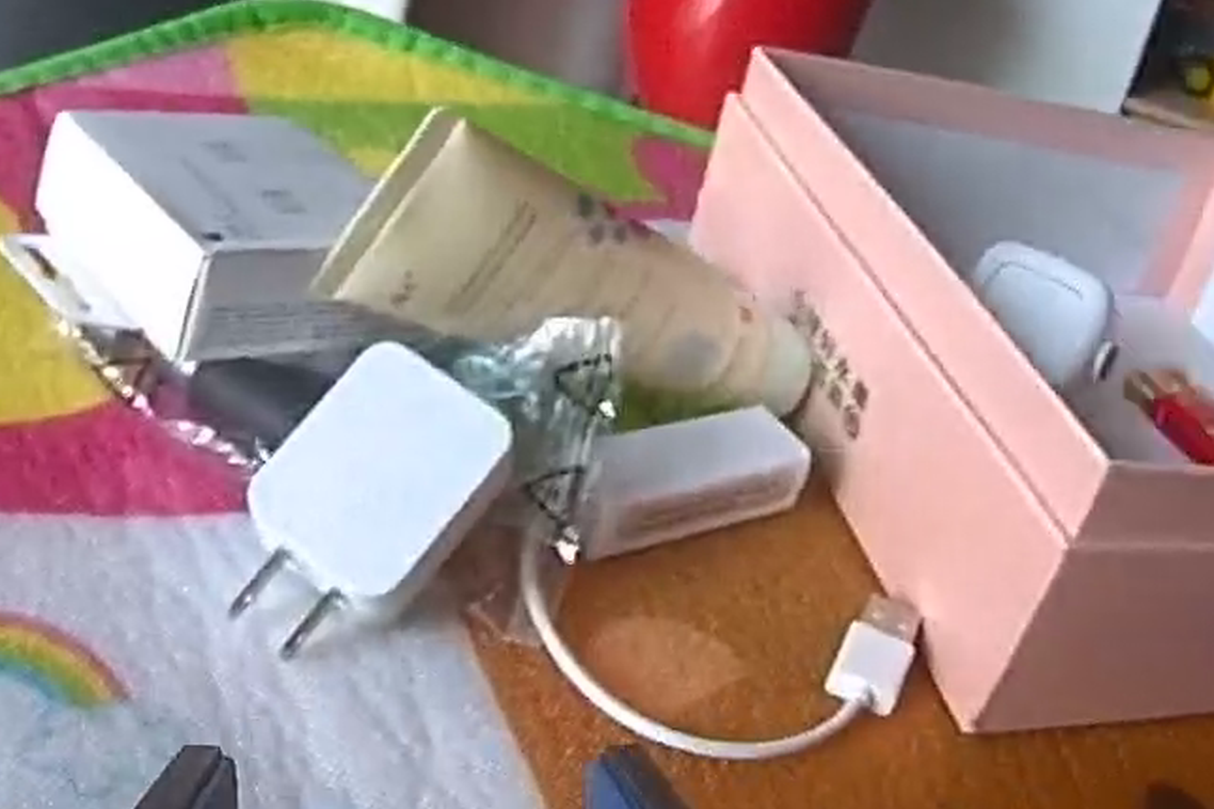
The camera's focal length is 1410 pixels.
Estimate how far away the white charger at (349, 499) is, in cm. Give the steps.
Physical size ≈ 3.7 cm
Edge pixels: (281, 444), (437, 571)
Size in the image = sqrt((437 - 281)^2 + (571 - 444)^2) = 201 px
Depth = focal length * physical size / size in the image = 1410 * 3.7 / 201 = 26.0 cm
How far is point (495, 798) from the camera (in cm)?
23.9
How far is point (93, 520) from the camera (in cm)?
27.9
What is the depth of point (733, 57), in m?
1.284
